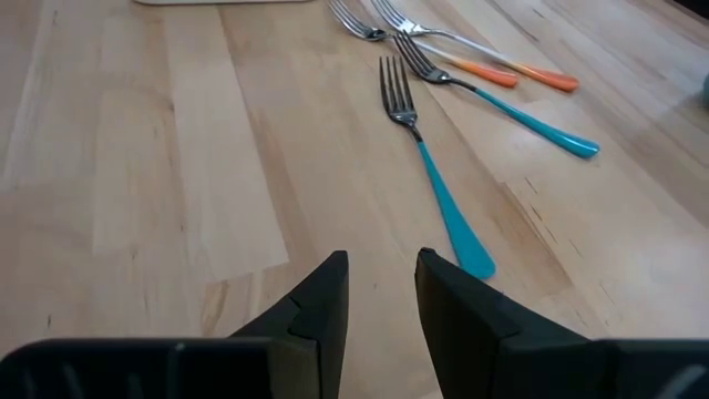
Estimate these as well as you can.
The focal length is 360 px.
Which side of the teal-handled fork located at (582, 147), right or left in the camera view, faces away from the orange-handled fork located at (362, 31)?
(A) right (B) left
A

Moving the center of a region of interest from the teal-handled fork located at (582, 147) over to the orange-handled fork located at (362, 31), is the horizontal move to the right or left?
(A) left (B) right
A

